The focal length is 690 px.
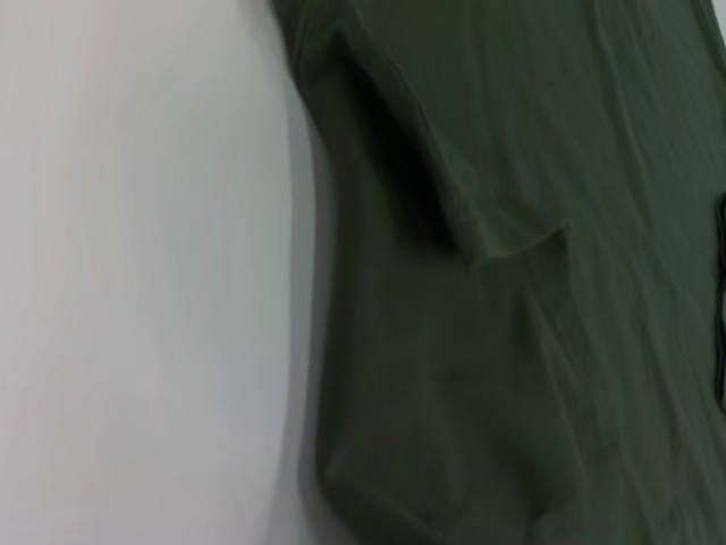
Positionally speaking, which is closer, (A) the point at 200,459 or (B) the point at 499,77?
(A) the point at 200,459

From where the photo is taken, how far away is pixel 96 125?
6.52 inches

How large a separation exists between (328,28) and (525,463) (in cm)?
15.5

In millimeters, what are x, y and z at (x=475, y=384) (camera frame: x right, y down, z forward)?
(40, 36, 230)

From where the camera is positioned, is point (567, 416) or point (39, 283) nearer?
point (39, 283)

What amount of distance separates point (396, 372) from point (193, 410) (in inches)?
2.55

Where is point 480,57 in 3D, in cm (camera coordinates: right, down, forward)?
(5.5, -9.6, 30.3)

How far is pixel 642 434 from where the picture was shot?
0.31m

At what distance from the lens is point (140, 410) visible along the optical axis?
0.502ft

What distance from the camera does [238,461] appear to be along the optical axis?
0.547 ft

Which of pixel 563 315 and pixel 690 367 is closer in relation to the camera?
pixel 563 315

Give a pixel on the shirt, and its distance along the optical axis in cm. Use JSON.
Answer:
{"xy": [545, 284], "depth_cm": 27.8}

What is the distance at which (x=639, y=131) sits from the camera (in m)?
0.41

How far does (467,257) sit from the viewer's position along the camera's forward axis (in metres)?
0.21

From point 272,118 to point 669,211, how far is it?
0.946 feet

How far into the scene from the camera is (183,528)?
0.15 m

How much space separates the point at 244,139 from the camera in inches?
7.76

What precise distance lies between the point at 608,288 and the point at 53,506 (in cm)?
26.3
